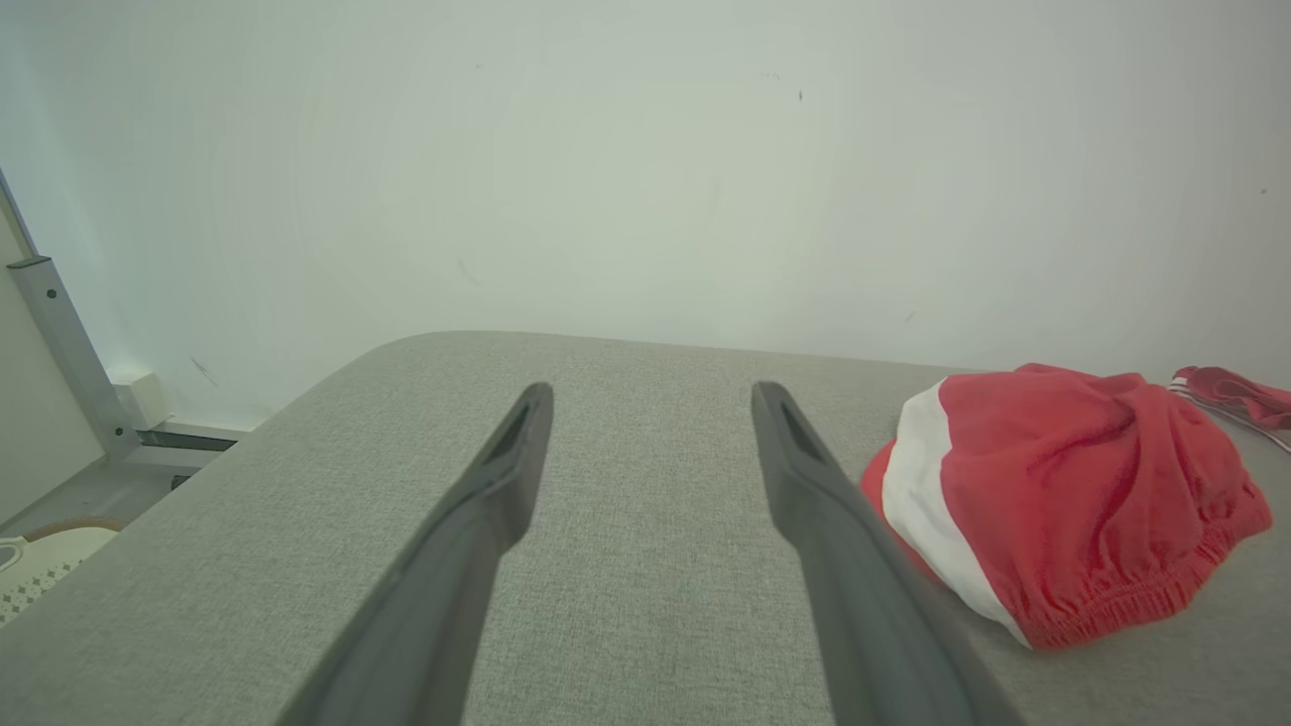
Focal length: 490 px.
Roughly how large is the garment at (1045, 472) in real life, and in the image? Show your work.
Physical size ≈ 16.5 cm
Edges: (953, 376), (1177, 611)
Apparent size = √((1177 - 953)² + (611 - 376)²) = 325 px
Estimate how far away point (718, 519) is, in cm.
26.9
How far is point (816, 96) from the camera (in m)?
0.526
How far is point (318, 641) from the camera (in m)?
0.208
